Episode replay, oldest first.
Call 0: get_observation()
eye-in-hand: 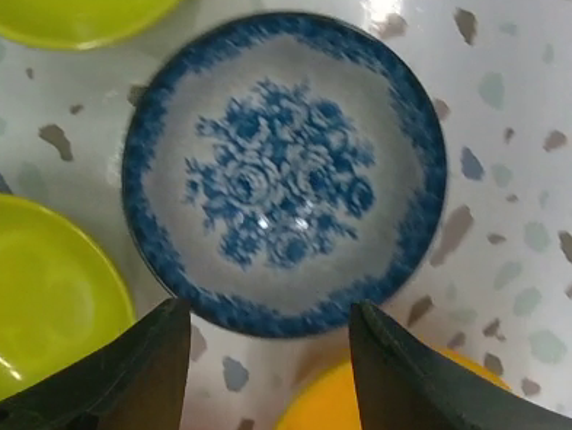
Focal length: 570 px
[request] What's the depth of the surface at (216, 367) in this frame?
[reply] About 27.5 cm
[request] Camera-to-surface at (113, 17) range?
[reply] About 22.1 cm
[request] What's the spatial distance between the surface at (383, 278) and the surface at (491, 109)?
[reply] About 10.1 cm
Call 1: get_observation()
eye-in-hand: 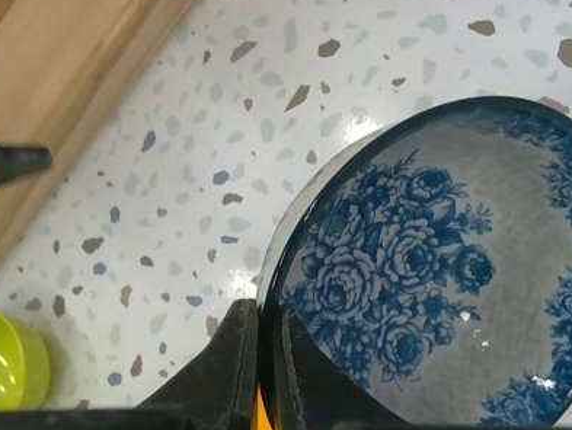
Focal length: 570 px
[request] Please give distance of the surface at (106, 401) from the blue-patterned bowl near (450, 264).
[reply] About 39.3 cm
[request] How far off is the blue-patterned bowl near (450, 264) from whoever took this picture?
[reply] About 18.5 cm
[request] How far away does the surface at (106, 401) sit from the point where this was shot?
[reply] About 48.5 cm
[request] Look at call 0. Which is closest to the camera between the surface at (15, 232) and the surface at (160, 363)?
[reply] The surface at (160, 363)
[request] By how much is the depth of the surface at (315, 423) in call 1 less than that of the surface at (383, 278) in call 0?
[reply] 15.0 cm
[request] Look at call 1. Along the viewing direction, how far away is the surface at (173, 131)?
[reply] About 51.2 cm
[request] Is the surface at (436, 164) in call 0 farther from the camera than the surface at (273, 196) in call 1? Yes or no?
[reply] No
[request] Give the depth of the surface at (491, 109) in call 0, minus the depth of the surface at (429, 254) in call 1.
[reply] 8.3 cm
